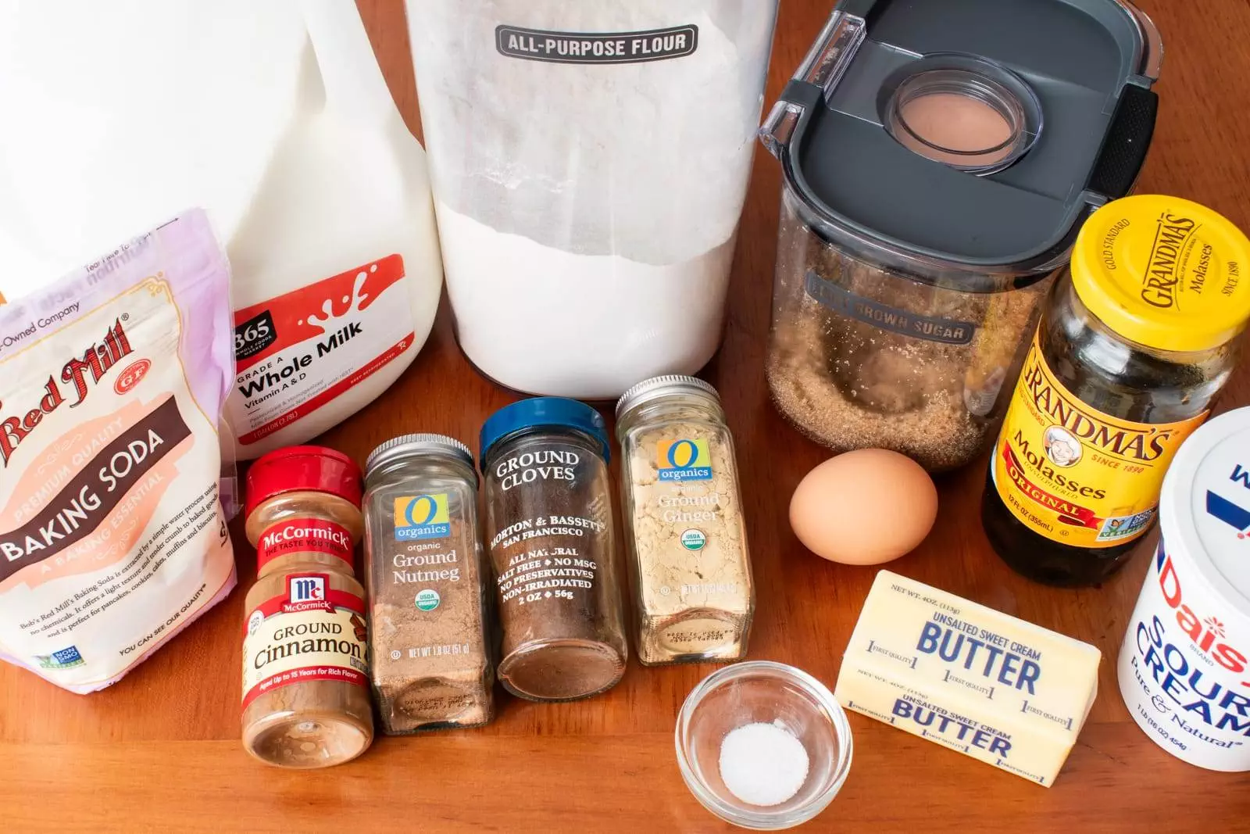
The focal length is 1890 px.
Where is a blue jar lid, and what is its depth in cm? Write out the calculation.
Location: (543, 419)
Edge pixels: (483, 424), (603, 418)
Size in pixels = √((603 - 483)² + (424 - 418)²) = 120 px
True size ≈ 4.5 cm
Distance = focal length · true size / size in pixels = 1890 · 4.5 / 120 = 70.9 cm
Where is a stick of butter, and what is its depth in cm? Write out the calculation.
Location: (968, 678)
Edge pixels: (855, 633), (1083, 723)
Size in pixels = √((1083 - 855)² + (723 - 633)²) = 245 px
True size ≈ 8.5 cm
Distance = focal length · true size / size in pixels = 1890 · 8.5 / 245 = 65.6 cm
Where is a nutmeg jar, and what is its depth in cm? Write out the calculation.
Location: (426, 587)
Edge pixels: (416, 434), (437, 727)
Size in pixels = √((437 - 416)² + (727 - 434)²) = 294 px
True size ≈ 10.4 cm
Distance = focal length · true size / size in pixels = 1890 · 10.4 / 294 = 66.9 cm
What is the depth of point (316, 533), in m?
0.690
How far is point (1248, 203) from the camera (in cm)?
81.4
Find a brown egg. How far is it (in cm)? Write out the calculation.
Location: (864, 506)
Edge pixels: (791, 518), (937, 496)
Size in pixels = √((937 - 791)² + (518 - 496)²) = 148 px
True size ≈ 5.4 cm
Distance = focal length · true size / size in pixels = 1890 · 5.4 / 148 = 69.0 cm
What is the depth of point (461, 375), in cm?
77.8
